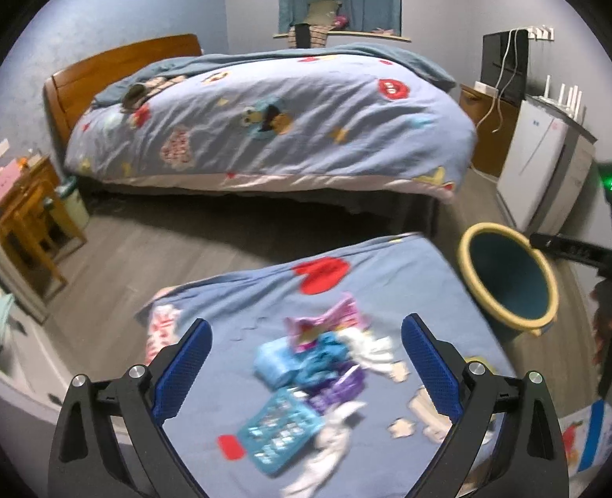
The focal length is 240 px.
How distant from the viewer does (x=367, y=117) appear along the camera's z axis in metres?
0.452

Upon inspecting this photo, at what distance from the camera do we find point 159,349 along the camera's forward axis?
288mm

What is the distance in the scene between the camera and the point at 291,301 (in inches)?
13.95

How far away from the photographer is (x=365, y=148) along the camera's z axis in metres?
0.467

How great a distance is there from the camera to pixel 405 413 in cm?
23.1

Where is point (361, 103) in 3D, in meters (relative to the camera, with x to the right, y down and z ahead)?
(0.122, -0.320, 0.453)

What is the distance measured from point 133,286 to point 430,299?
85.9 cm

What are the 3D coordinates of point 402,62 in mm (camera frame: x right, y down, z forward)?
(277, -543, 504)

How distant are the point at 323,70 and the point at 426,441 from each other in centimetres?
74.8

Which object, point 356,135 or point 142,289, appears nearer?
point 356,135

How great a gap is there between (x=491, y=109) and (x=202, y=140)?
1.441m

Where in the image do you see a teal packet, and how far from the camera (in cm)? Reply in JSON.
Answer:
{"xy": [278, 434], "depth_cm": 20.5}

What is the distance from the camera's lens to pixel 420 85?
17.55 inches

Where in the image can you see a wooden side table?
(21, 220)

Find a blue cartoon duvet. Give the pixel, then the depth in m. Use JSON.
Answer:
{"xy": [268, 118], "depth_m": 0.547}

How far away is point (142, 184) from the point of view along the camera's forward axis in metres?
0.804

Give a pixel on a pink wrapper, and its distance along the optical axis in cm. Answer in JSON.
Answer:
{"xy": [327, 319], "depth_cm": 30.0}

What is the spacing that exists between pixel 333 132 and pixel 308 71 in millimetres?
195

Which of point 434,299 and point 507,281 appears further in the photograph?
point 507,281

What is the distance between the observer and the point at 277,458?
0.186 metres

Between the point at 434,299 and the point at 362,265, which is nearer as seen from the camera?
the point at 434,299

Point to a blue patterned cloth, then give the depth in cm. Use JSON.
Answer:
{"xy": [386, 283], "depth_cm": 37.3}
